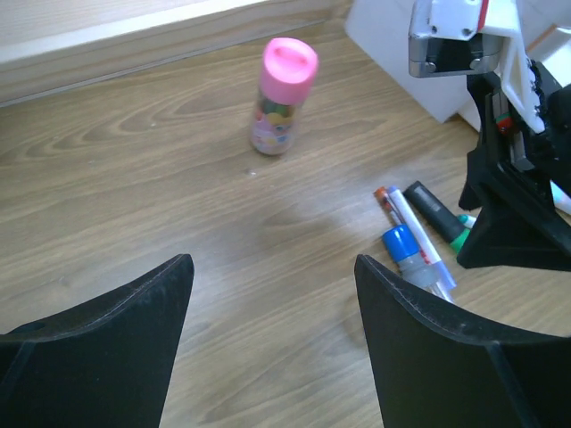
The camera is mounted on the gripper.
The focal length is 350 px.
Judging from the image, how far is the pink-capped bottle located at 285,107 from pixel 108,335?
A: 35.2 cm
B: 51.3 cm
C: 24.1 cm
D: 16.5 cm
C
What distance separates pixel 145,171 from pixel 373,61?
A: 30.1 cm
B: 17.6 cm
A
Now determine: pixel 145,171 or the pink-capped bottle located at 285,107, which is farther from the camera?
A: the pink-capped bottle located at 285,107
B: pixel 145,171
B
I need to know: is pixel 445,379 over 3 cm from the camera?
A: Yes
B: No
A
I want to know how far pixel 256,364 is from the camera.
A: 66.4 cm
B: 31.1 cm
B
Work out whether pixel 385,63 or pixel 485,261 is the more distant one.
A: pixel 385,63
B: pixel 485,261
A
